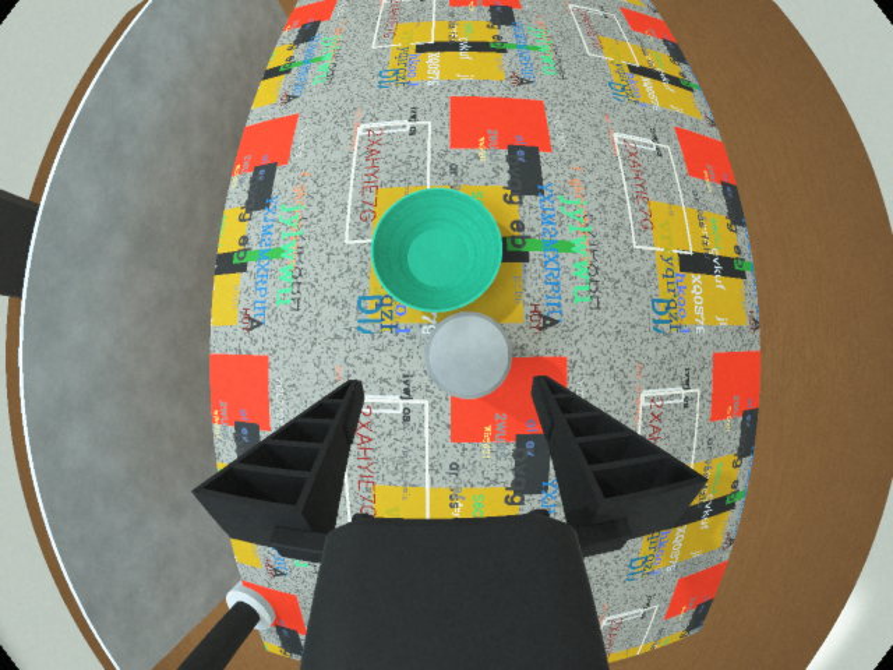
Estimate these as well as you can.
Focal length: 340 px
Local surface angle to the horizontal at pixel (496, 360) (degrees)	0
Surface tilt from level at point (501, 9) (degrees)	0
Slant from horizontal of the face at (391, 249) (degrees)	49
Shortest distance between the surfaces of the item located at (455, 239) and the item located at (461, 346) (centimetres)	1.1
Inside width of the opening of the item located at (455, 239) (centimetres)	13.6
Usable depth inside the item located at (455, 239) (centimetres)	3.9
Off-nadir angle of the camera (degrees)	4
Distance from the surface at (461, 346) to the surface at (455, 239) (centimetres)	16.5
